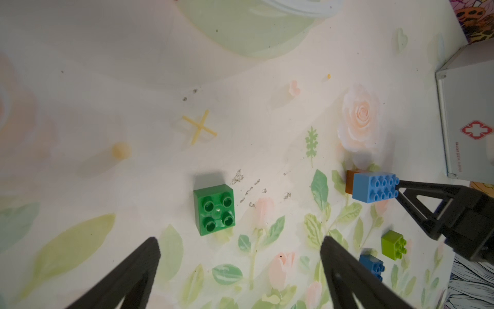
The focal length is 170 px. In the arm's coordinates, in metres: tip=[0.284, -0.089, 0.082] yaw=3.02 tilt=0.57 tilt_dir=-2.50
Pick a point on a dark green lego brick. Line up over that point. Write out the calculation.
Dark green lego brick: pixel (213, 198)
Spot straight below the gripper: (214, 209)
Gap right in the image ≈ -0.001 m
Gap up in the image ≈ 0.008 m
Image right, in the arm's axes = (cos(yaw), sin(yaw)) = (cos(3.02), sin(3.02)) = (-0.993, 0.121)
Image up, in the arm's axes = (-sin(yaw), cos(yaw)) = (-0.121, -0.993)
Move = gap right * image right + gap up * image up = -0.001 * (-0.993, 0.121) + 0.008 * (-0.121, -0.993) = (0.000, -0.008) m
Target = tip + move = (0.284, -0.089) + (0.000, -0.008) = (0.284, -0.097) m
Distance to move = sqrt(0.000^2 + (-0.008)^2) = 0.008 m
Already lined up (within 0.02 m)? 0.008 < 0.02, so yes
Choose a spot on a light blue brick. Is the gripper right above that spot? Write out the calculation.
Light blue brick: pixel (374, 185)
Spot straight below the gripper: (214, 209)
Gap right in the image ≈ 0.194 m
Gap up in the image ≈ 0.000 m
Image right, in the arm's axes = (cos(yaw), sin(yaw)) = (cos(3.02), sin(3.02)) = (-0.993, 0.121)
Image up, in the arm's axes = (-sin(yaw), cos(yaw)) = (-0.121, -0.993)
Move = gap right * image right + gap up * image up = 0.194 * (-0.993, 0.121) + 0.000 * (-0.121, -0.993) = (-0.193, 0.023) m
Target = tip + move = (0.284, -0.089) + (-0.193, 0.023) = (0.091, -0.066) m
Distance to move = sqrt((-0.193)^2 + 0.023^2) = 0.194 m
Lined up (within 0.02 m)? 0.194 >= 0.02, so no
